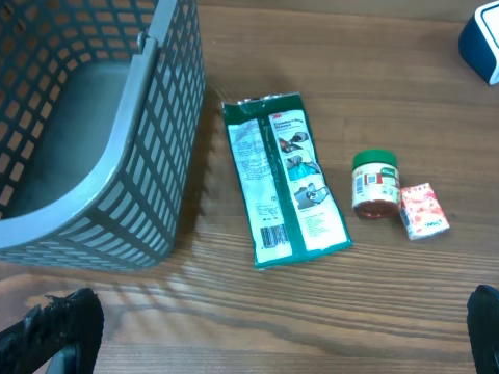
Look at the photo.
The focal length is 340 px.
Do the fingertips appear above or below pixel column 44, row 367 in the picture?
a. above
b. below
a.
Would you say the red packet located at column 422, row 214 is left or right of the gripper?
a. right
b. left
a.
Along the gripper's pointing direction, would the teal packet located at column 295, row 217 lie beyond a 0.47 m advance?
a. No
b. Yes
a.
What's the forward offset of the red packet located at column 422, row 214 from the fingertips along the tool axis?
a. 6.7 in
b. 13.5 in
b.
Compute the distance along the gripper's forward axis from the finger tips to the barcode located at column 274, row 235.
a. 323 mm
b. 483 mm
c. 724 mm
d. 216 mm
a.
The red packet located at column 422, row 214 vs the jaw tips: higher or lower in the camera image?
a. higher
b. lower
a.
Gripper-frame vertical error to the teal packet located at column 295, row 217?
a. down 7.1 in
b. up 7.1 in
a.
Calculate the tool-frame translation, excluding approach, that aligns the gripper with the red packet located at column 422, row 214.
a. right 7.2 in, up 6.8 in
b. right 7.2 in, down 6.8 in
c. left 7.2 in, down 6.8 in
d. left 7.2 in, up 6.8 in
b.
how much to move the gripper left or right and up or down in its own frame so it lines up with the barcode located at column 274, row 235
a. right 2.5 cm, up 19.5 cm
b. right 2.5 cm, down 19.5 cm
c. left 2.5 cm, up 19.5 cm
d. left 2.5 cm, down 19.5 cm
d.
